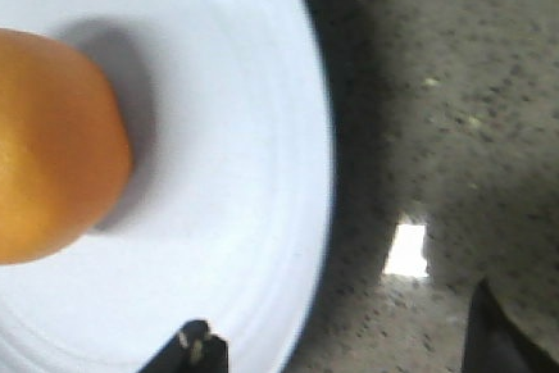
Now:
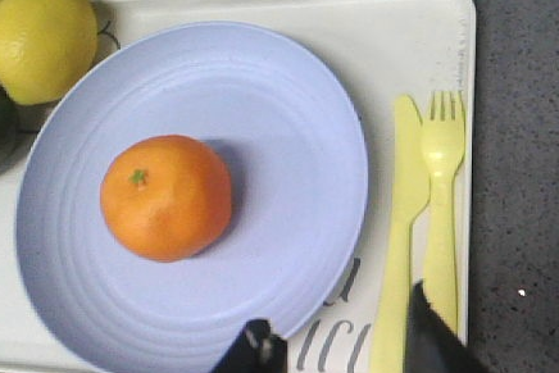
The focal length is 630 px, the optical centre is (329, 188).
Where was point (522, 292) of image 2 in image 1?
out of view
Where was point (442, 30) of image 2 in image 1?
out of view
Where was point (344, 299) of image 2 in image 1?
out of view
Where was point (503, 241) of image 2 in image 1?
out of view
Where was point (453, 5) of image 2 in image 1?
out of view
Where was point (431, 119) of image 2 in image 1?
out of view
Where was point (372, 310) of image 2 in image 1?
out of view
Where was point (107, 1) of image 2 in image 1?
out of view
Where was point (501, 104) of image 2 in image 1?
out of view
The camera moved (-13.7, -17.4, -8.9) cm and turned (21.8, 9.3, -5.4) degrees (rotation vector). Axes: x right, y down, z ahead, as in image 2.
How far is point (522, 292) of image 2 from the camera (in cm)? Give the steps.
Match in image 1: out of view, so can't triangulate
Depth ≈ 34.0 cm
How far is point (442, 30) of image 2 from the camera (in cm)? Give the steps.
Match in image 1: out of view, so can't triangulate
Depth ≈ 39.9 cm
